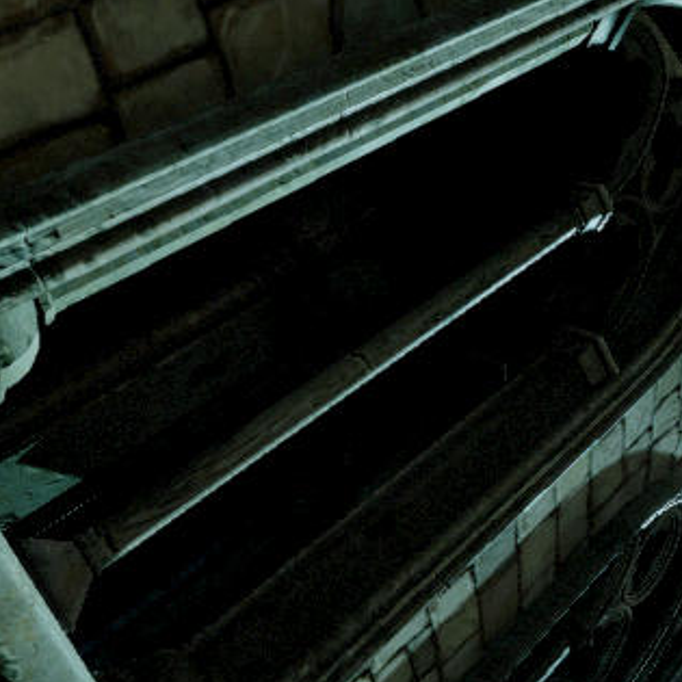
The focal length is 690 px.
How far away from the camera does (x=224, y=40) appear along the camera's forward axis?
165 centimetres

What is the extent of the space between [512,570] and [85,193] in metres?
3.12

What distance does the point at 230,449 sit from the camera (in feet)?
7.19

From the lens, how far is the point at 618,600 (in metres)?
5.24

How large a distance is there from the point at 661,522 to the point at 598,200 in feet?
10.5

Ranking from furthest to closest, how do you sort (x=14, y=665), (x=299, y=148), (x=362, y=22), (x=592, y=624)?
(x=592, y=624), (x=362, y=22), (x=299, y=148), (x=14, y=665)

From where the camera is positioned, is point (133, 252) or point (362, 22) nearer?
point (133, 252)

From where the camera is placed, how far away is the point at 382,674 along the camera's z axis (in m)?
3.15

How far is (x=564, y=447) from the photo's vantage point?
3414mm

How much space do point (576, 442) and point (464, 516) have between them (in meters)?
0.81

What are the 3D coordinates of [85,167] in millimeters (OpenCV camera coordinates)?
(-547, -368, 1427)

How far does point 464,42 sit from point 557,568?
3.14 m

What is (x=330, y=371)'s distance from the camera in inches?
96.7

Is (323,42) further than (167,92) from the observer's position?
Yes

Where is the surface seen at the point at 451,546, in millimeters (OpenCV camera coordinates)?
(456, 879, 3017)

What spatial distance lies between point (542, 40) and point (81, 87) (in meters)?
1.55

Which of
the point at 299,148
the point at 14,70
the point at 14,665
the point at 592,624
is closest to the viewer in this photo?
the point at 14,70

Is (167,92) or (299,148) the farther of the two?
(299,148)

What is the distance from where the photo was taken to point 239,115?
1.58 meters

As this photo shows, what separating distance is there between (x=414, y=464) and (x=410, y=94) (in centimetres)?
184

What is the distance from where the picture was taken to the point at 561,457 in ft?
11.2

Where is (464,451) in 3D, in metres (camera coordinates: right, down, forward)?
(0.54, 0.50, 3.19)

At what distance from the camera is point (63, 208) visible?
135 centimetres
